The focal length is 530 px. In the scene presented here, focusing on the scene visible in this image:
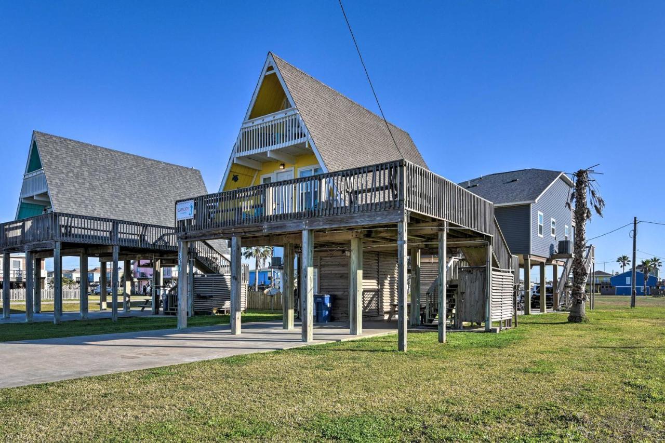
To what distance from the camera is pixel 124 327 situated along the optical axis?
1880 cm

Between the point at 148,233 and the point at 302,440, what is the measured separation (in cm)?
2214

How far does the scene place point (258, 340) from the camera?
14.4 m

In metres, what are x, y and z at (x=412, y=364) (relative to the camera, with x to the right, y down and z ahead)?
(1.54, 2.75, 10.20)

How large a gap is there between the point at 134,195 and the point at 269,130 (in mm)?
16603

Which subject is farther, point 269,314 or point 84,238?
point 269,314

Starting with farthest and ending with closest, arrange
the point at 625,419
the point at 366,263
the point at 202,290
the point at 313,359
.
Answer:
the point at 202,290
the point at 366,263
the point at 313,359
the point at 625,419

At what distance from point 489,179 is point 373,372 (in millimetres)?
28383

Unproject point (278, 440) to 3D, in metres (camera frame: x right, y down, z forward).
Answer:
(-0.56, 2.25, 5.45)

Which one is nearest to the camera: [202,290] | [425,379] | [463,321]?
[425,379]

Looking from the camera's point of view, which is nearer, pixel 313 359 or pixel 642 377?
pixel 642 377

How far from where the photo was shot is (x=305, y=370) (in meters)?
9.44

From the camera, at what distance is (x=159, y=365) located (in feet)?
32.7

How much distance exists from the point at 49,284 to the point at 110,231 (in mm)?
50801

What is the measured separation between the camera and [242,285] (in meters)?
27.4

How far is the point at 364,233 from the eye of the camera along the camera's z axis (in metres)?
16.0

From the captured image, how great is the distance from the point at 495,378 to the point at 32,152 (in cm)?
2958

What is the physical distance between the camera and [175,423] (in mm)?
6047

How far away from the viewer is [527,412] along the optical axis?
6.57 metres

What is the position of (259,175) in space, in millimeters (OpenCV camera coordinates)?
(-2874, -1820, 20828)

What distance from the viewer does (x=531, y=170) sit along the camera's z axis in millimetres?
34812

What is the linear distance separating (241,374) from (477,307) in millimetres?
10361

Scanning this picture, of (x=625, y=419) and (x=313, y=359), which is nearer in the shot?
(x=625, y=419)
